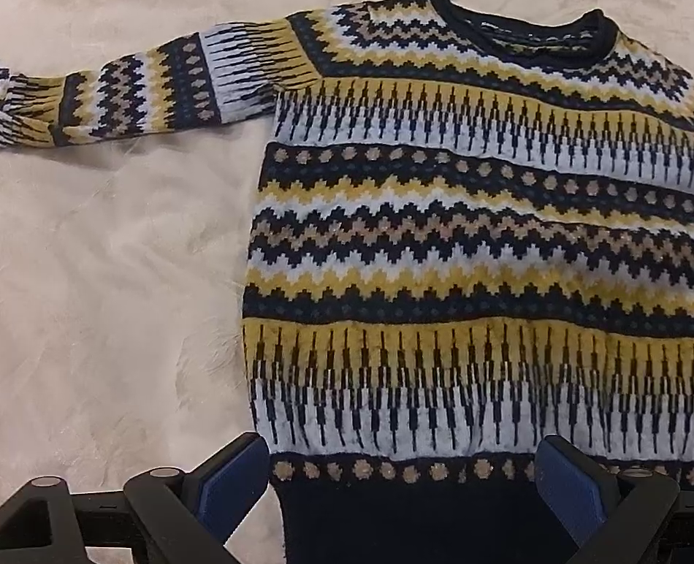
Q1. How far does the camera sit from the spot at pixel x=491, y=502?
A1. About 0.265 meters.

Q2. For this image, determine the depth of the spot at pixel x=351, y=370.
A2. It's roughly 0.299 meters from the lens.

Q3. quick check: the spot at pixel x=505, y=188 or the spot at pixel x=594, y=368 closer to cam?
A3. The nearer one is the spot at pixel x=594, y=368.

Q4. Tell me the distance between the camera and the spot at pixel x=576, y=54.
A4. The depth is 0.419 meters.

